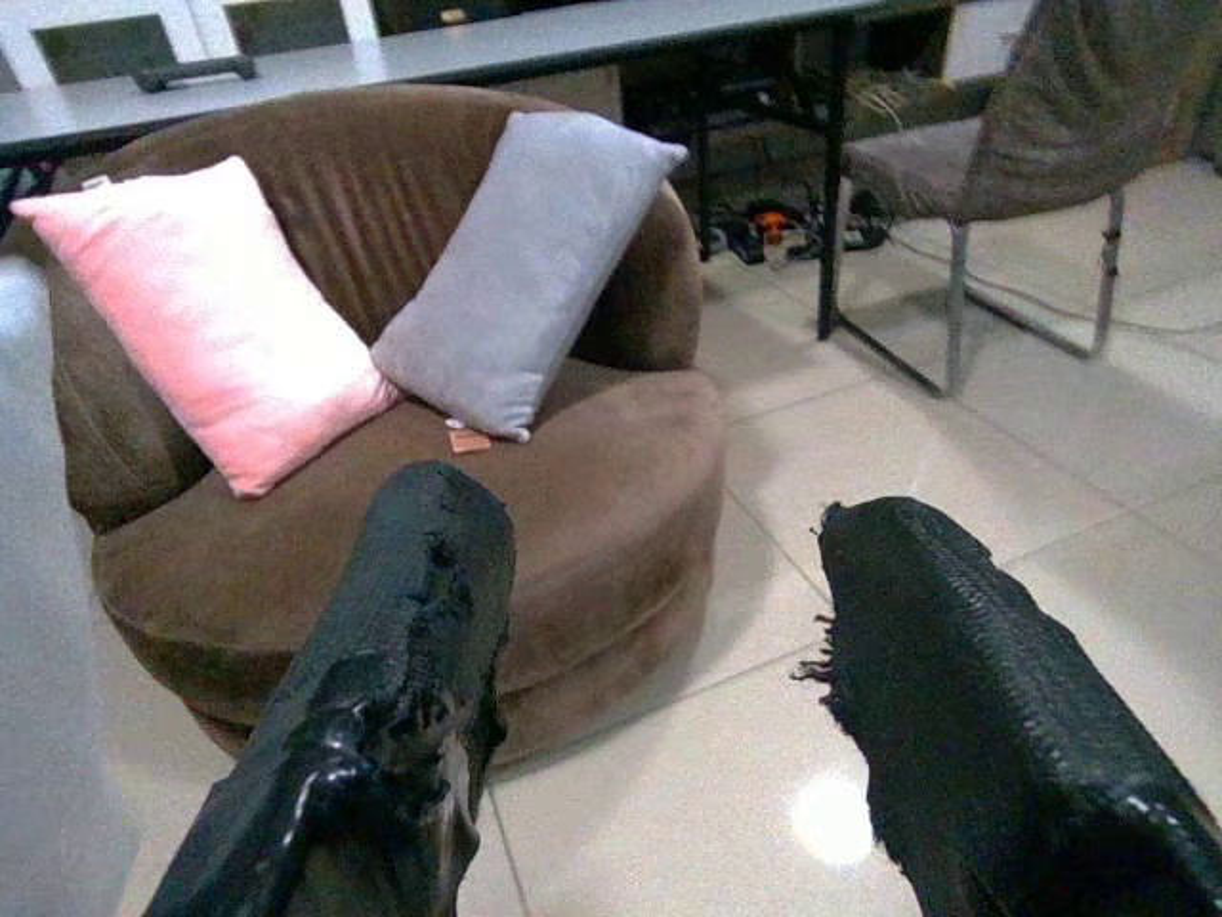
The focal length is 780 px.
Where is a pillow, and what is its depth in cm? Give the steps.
Pixel: (489, 325)
Endpoints: (441, 407), (603, 119)
Size in pixels = √((603 − 441)² + (407 − 119)²) = 330 px
Real size ≈ 38.6 cm
Distance from the camera = focal length × real size / size in pixels = 780 × 38.6 / 330 = 91.2 cm
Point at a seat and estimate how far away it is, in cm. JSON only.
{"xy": [214, 581], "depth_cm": 80.0}
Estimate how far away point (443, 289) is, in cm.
93.5
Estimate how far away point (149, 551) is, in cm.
85.6
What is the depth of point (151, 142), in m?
1.035
